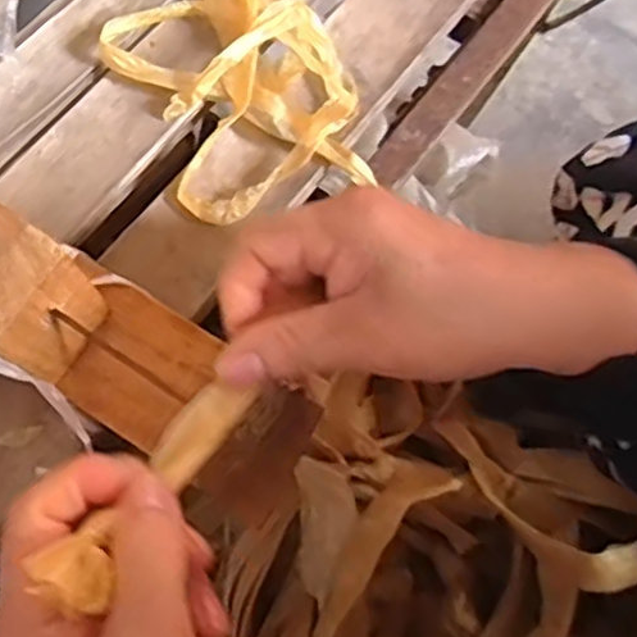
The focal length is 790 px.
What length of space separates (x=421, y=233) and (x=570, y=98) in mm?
758

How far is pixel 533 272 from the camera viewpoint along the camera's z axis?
30.2cm

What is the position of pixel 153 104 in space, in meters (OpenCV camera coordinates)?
(-0.091, -0.118, 0.416)

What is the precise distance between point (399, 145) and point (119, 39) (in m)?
0.17

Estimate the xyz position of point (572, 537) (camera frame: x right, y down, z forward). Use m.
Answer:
(0.129, 0.109, 0.493)

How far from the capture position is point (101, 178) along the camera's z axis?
0.41 meters

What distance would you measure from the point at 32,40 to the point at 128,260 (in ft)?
0.50

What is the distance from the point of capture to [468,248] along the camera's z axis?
0.987 ft

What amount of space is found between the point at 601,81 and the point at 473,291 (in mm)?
799

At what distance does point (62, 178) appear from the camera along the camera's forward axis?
1.325ft

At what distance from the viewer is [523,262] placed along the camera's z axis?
0.994 ft

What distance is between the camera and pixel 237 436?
1.163ft

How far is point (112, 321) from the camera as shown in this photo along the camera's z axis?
1.196ft

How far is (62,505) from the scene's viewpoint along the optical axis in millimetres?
272

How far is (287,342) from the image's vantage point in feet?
0.99

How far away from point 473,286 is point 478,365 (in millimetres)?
28

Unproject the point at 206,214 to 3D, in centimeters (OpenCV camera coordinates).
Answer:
(-5.8, -5.4, 40.5)
